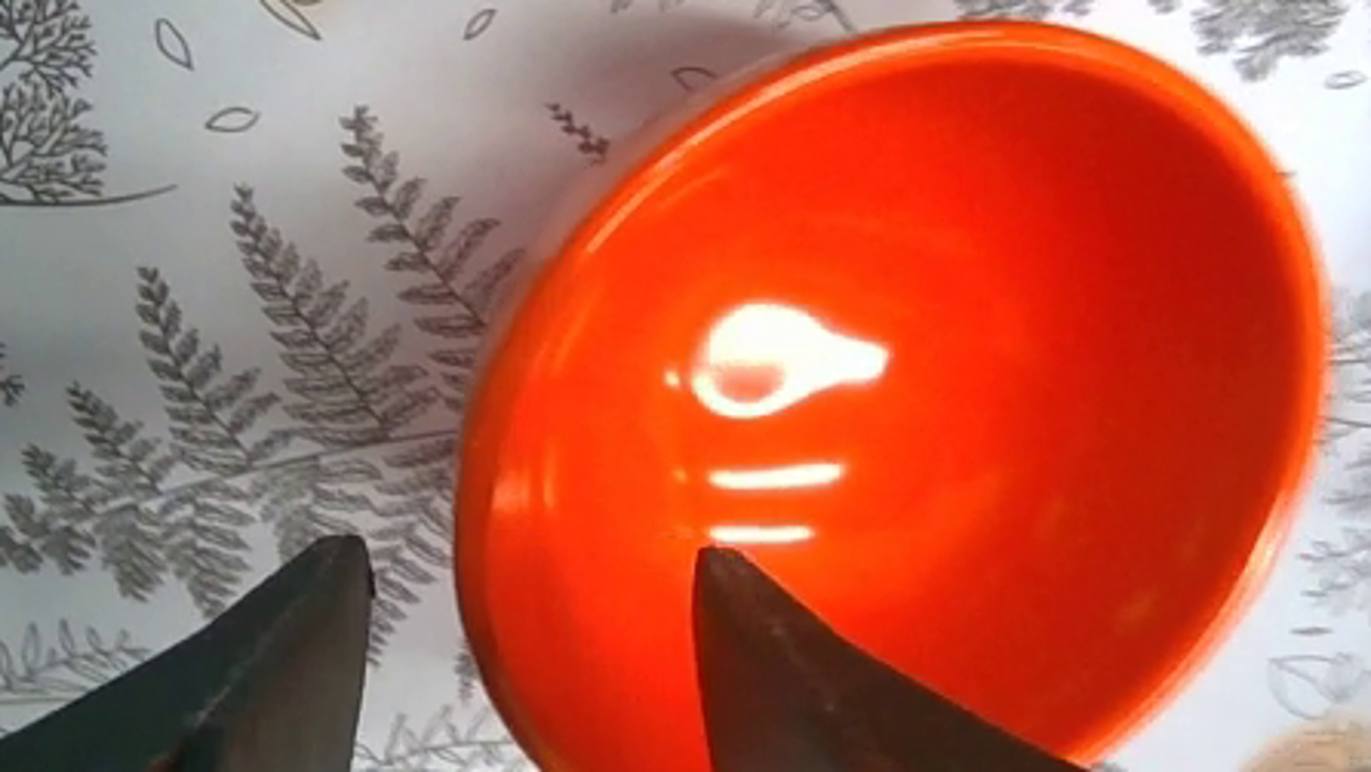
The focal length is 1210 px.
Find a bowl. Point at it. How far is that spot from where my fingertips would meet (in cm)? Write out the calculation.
Where the fingertips would meet: pixel (527, 573), depth ≈ 14.9 cm
Bowl: pixel (942, 324), depth ≈ 17.1 cm
Ahead = object depth − fingertip depth = 17.1 − 14.9 = 2.2 cm
Right of the fingertips ≈ 5.9 cm
Down from the fingertips ≈ -3.2 cm
Distance = √(ahead² + right² + down²) = √(2.2² + 5.9² + (-3.2)²) = 7.1 cm
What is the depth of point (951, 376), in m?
0.174
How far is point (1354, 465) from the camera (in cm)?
23.6
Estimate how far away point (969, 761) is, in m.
0.081
